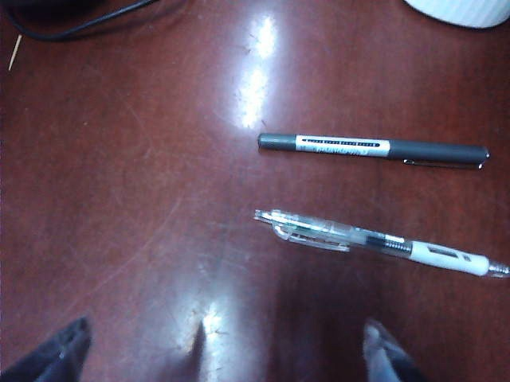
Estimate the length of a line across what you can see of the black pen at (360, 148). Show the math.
Actual size ≈ 13.5 cm
Endpoints: (258, 141), (487, 158)
Size in the image = √((487 − 258)² + (158 − 141)²) = 230 px
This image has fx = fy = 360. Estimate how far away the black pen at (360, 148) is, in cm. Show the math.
Distance from the camera = focal length × actual size ÷ size in the image = 360 × 13.5 ÷ 230 = 21.1 cm
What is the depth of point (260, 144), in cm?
22.1
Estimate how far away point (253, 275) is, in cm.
20.0
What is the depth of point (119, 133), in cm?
23.1
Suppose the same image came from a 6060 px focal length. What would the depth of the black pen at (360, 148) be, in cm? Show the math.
Distance from the camera = focal length × actual size ÷ size in the image = 6060 × 13.5 ÷ 230 = 355.7 cm
